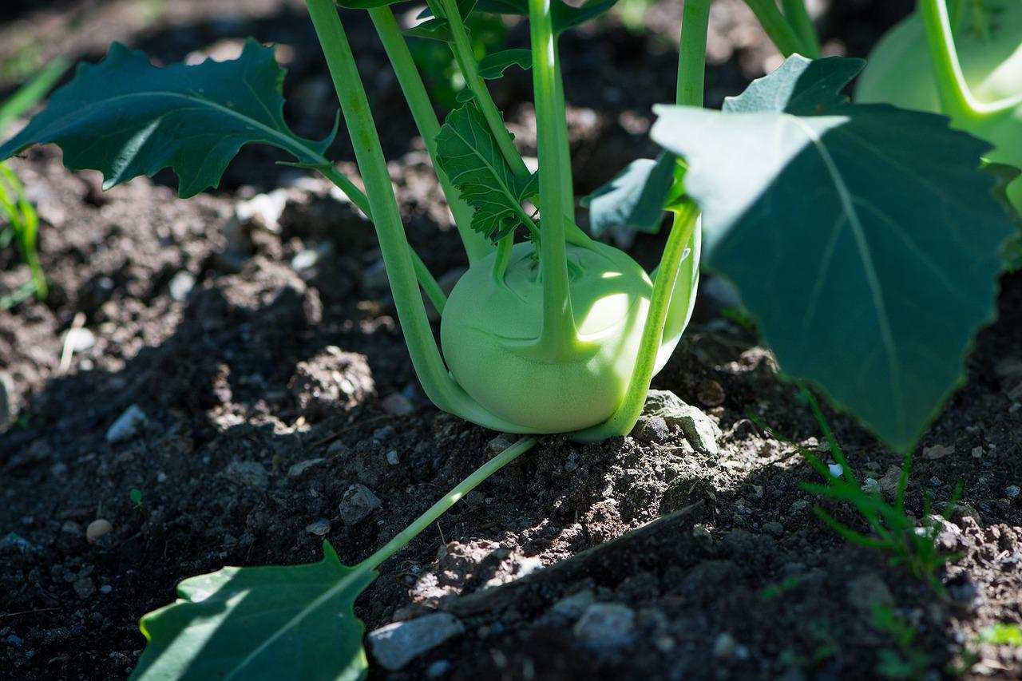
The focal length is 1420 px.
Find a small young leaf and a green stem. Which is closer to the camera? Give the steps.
Small young leaf: at (847, 236), depth ~ 41.1 cm
Green stem: at (426, 124), depth ~ 54.8 cm
Comparison: 41.1 < 54.8
Closer: small young leaf
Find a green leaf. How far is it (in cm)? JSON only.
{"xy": [482, 173], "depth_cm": 50.3}
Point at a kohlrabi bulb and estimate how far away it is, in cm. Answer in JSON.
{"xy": [516, 326], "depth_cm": 50.3}
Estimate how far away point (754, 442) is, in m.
0.556
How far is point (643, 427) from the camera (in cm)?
53.4
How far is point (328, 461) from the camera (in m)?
0.571
